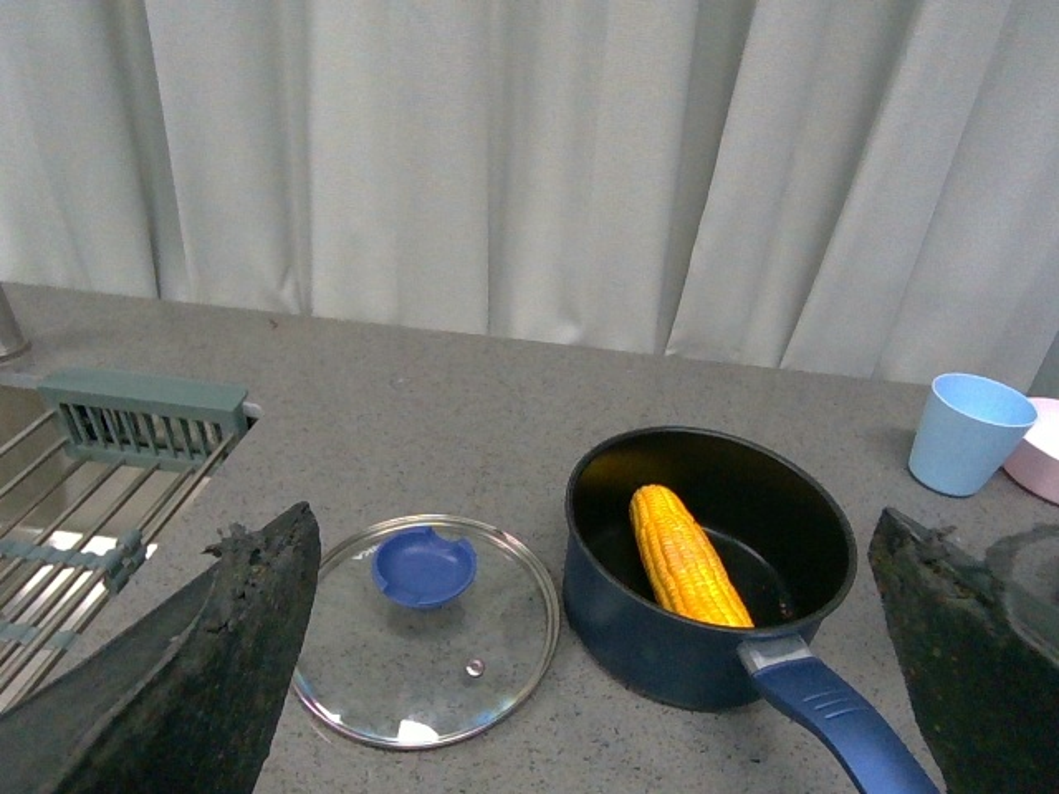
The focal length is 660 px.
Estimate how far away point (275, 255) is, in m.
0.73
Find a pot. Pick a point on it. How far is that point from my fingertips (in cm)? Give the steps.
Where the fingertips would meet: at (595, 527), depth ~ 10.2 cm
Pot: at (781, 536), depth ~ 44.6 cm
Forward = object depth - fingertip depth = 44.6 - 10.2 = 34.4 cm
Right of the fingertips ~ 16.1 cm
Down from the fingertips ~ 6.9 cm
Total distance = sqrt(forward**2 + right**2 + down**2) = sqrt(34.4**2 + 16.1**2 + 6.9**2) = 38.6 cm
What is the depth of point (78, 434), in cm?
64.7
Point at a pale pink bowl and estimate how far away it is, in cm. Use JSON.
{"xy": [1031, 463], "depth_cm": 55.2}
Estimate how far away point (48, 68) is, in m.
0.63
